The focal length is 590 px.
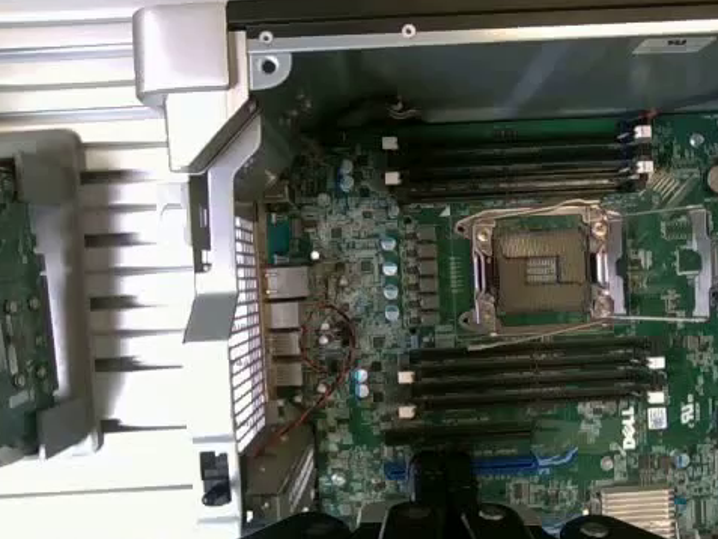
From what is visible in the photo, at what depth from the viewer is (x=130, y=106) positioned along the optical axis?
1.261ft

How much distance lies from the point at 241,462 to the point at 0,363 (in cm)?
17.4

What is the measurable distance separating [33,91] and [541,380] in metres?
0.365

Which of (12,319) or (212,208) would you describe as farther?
(12,319)

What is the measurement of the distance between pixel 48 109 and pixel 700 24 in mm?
367

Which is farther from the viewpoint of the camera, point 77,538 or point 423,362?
point 77,538

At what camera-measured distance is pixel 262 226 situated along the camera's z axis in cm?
34.1

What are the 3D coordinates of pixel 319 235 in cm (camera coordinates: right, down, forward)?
(-2.3, -2.0, 36.1)

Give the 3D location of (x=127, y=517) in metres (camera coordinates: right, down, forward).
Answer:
(-0.148, 0.159, 0.381)

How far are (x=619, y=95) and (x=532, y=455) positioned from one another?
213mm

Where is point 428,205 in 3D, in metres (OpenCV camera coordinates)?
(0.042, -0.038, 0.356)

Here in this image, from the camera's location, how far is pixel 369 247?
1.176ft

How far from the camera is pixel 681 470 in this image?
0.345 meters

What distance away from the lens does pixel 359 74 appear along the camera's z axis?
273 mm

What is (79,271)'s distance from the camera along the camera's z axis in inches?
15.06

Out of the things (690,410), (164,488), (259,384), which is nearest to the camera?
(259,384)

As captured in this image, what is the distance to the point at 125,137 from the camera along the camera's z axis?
1.262ft

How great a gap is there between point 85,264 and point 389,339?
0.655ft

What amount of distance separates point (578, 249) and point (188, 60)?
24.2 cm

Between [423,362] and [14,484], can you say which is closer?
[423,362]

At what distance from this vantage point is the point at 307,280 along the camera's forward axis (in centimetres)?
33.3

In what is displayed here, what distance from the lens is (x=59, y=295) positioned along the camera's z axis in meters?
0.375

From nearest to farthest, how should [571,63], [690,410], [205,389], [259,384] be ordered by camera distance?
[205,389], [571,63], [259,384], [690,410]
